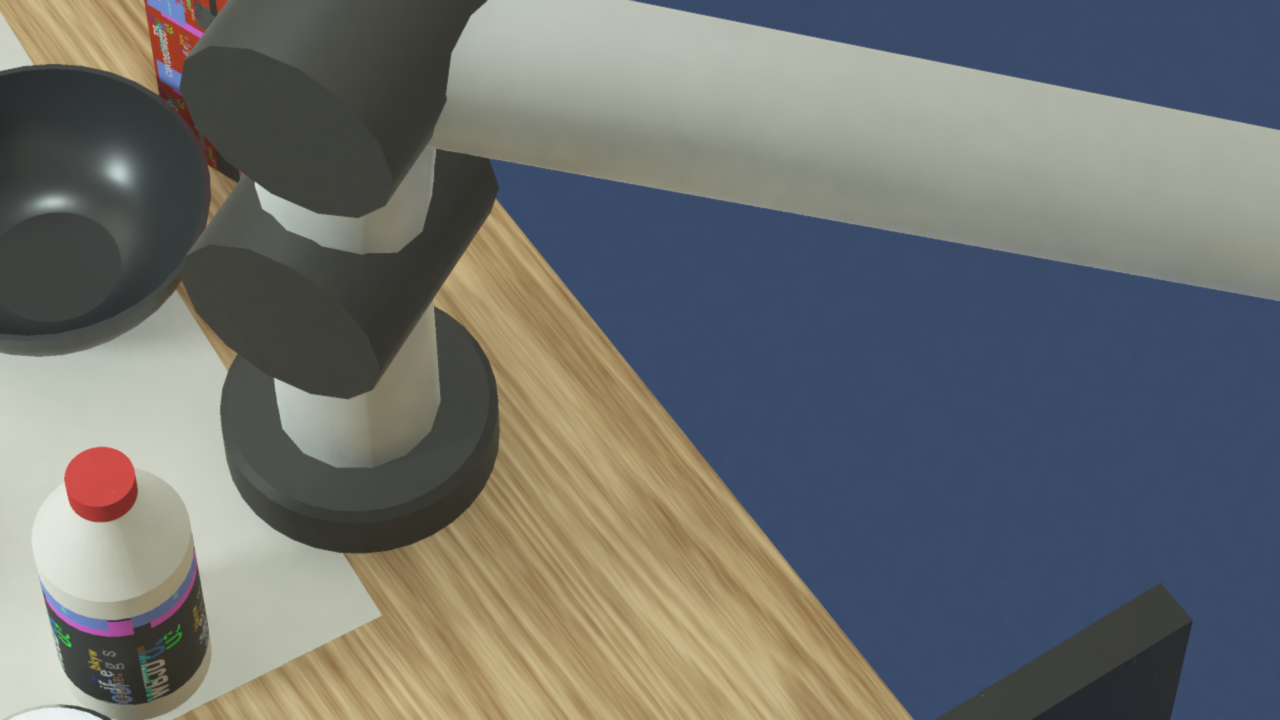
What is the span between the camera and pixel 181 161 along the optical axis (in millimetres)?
1984

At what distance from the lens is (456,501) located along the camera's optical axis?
6.250 ft

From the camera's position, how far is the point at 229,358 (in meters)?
1.971

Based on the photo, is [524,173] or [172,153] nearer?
[172,153]

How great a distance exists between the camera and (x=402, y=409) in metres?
1.868

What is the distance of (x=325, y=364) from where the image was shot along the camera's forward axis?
1.788 meters

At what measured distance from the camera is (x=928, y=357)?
10.013ft

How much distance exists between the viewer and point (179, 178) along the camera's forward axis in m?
1.987

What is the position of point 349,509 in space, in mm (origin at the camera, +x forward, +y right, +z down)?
(1884, -132, 68)

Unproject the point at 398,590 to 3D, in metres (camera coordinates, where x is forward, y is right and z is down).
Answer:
(1.901, -0.111, 0.106)

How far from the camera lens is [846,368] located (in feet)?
9.995

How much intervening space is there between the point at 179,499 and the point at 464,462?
0.155 metres

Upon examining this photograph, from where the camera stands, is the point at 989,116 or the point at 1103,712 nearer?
the point at 1103,712

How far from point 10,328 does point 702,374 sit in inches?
44.32

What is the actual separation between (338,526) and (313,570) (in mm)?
31

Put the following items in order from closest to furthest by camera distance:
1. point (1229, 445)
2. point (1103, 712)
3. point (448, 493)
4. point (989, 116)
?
point (1103, 712), point (989, 116), point (448, 493), point (1229, 445)

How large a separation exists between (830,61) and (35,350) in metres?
0.422
